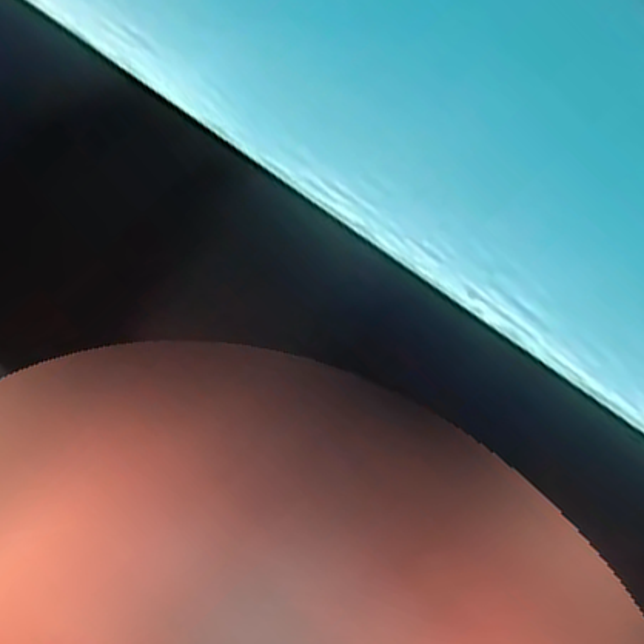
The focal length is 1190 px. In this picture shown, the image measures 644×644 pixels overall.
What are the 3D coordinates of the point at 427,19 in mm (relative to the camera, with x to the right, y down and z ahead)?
(28, -83, 329)

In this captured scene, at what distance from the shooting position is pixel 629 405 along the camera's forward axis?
29.6 centimetres

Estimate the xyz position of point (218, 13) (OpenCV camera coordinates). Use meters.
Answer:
(-0.028, -0.084, 0.322)

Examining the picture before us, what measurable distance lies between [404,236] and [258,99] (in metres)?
0.054

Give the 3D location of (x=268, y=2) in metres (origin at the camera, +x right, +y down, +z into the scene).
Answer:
(-0.015, -0.087, 0.326)

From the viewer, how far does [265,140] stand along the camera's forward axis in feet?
1.009

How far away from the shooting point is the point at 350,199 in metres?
0.305

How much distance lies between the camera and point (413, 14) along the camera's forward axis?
0.330 m

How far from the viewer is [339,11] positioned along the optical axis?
1.077 ft

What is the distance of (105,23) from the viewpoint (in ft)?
1.015

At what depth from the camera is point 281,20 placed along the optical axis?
1.066 feet

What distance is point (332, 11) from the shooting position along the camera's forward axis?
1.075 ft

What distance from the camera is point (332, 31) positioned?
32.5 cm
